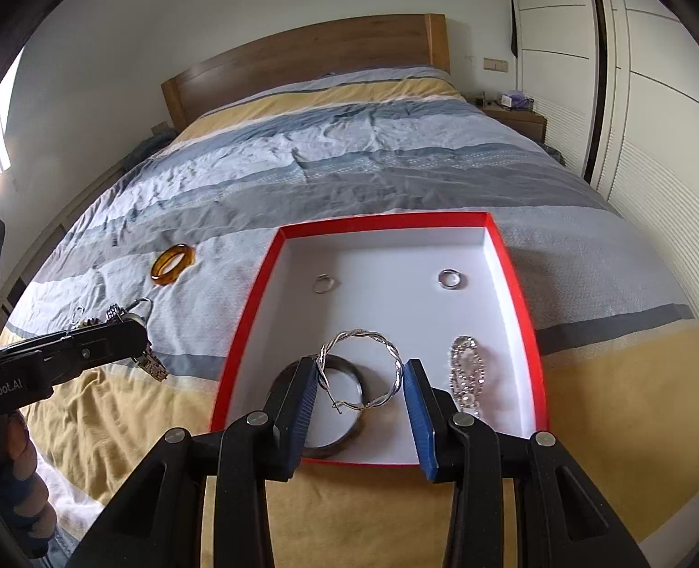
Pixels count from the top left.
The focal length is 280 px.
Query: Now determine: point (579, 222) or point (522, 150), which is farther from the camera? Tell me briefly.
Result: Checking point (579, 222) against point (522, 150), the farther from the camera turns out to be point (522, 150).
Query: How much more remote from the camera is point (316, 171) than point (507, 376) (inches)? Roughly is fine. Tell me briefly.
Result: The front-to-back separation from point (507, 376) back to point (316, 171) is 12 in.
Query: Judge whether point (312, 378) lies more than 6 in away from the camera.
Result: No
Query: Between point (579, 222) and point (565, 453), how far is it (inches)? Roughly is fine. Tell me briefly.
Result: A straight line from point (565, 453) to point (579, 222) would be 13 in long.
